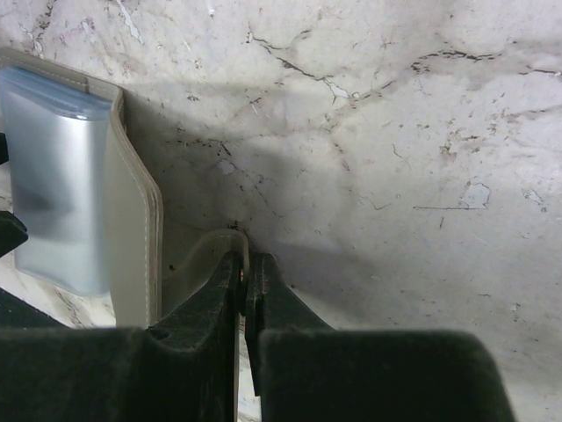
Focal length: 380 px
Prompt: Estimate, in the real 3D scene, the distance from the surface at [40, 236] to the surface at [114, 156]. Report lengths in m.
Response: 0.081

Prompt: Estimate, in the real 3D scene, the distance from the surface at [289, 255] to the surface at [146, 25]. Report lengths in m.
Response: 0.097

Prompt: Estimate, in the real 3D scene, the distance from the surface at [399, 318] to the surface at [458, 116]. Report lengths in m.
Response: 0.071

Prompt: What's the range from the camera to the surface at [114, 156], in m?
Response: 0.135

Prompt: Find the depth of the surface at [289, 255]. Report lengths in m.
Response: 0.145

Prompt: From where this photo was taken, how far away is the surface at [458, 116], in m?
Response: 0.102

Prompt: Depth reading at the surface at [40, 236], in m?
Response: 0.181

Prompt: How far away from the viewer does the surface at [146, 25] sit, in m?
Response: 0.132

